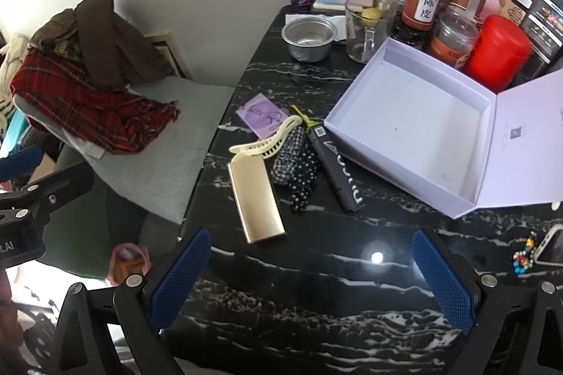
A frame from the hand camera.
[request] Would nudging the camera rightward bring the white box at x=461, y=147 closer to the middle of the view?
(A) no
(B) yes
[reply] (B) yes
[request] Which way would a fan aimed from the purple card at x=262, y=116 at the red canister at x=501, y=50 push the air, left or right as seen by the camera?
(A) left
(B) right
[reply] (B) right
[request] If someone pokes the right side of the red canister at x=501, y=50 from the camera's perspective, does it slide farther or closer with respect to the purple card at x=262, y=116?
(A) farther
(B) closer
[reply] (B) closer
